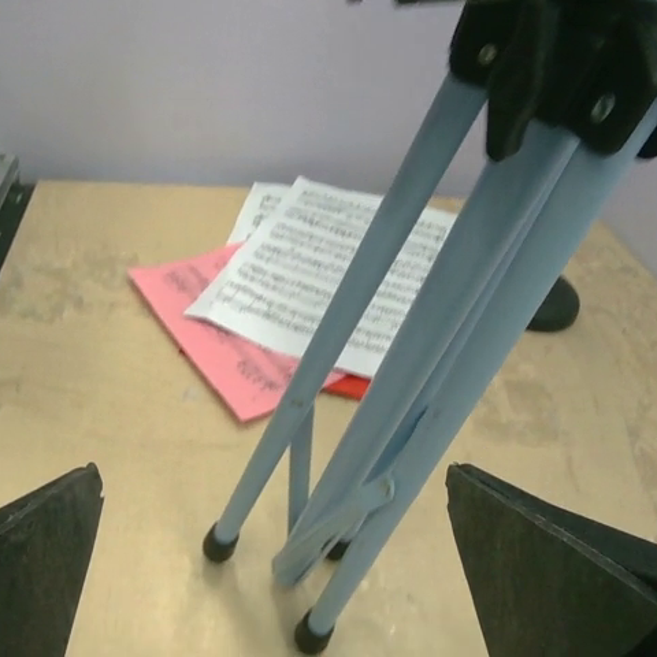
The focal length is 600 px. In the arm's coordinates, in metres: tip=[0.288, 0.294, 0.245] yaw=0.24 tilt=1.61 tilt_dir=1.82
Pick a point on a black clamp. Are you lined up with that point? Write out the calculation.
Black clamp: pixel (572, 60)
Where the gripper would land if lowered vertically: below the image
Offset right in the image ≈ 0.061 m
Offset up in the image ≈ 0.058 m
Image right, in the arm's axes = (cos(yaw), sin(yaw)) = (cos(0.24), sin(0.24)) = (0.971, 0.238)
Image up, in the arm's axes = (-sin(yaw), cos(yaw)) = (-0.238, 0.971)
Move = offset right × image right + offset up × image up = 0.061 × (0.971, 0.238) + 0.058 × (-0.238, 0.971) = (0.045, 0.071) m
Target = tip + move = (0.288, 0.294) + (0.045, 0.071) = (0.333, 0.365) m
Length of the move = √(0.045² + 0.071²) = 0.084 m
Lined up (within 0.02 m)? 0.084 ≥ 0.02, so no
